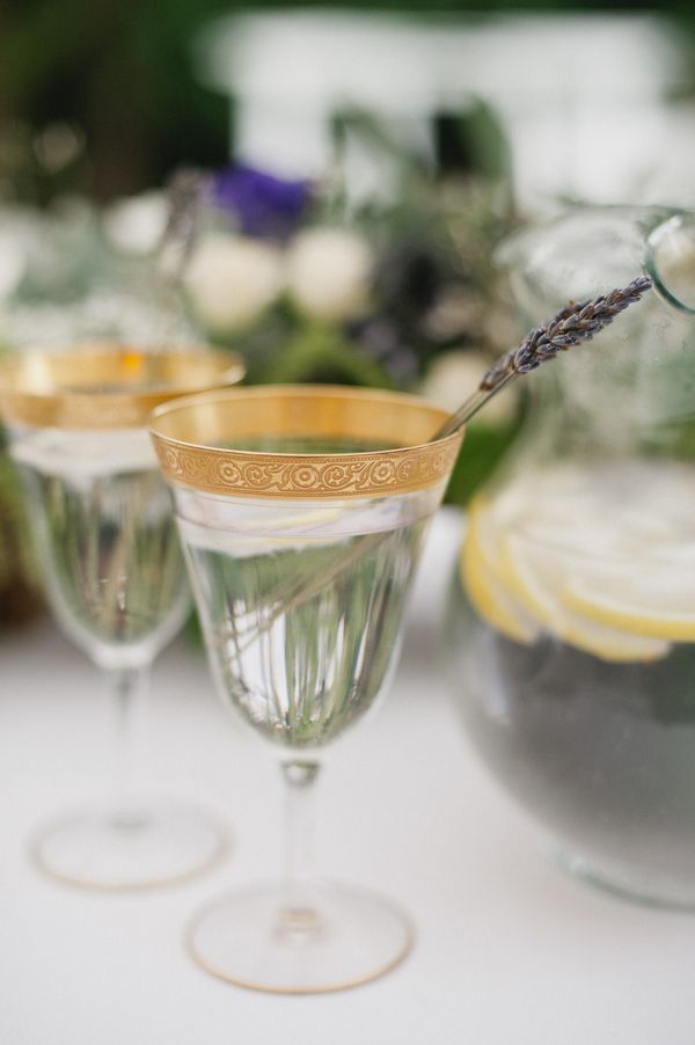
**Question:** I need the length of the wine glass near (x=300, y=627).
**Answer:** 0.168 m

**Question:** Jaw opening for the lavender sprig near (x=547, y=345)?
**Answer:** 0.009 m

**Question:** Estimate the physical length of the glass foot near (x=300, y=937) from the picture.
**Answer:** 0.067 m

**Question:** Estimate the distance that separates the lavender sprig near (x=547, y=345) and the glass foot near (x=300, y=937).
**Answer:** 0.198 m

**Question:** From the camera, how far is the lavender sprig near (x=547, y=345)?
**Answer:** 0.471 m

